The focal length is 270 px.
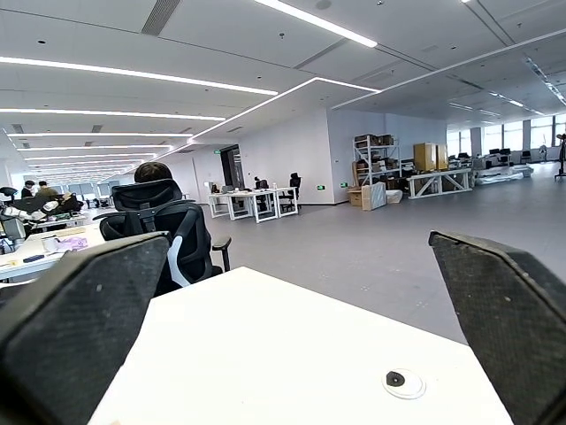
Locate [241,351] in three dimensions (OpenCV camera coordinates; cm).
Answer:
(-10.0, 23.8, 50.5)

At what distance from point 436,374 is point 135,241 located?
0.460m

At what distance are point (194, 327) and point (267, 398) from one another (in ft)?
0.951

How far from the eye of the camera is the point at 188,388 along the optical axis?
42.8cm

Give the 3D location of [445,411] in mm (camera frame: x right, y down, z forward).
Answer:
(188, 235, 336)

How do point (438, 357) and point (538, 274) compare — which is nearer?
point (538, 274)

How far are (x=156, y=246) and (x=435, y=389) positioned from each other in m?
0.430

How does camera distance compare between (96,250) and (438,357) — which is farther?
(438,357)

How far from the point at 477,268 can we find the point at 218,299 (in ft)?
2.424

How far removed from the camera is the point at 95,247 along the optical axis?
6.8 cm

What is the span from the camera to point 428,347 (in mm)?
454

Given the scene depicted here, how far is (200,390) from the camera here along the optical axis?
1.389 feet

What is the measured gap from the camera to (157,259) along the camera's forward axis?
88mm

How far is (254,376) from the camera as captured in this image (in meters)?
0.436

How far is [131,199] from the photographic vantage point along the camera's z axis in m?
1.229

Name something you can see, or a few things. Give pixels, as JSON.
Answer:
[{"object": "black office chair", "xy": [194, 239]}]

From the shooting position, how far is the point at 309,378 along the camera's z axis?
41.9 cm

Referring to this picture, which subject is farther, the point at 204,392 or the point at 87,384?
the point at 204,392
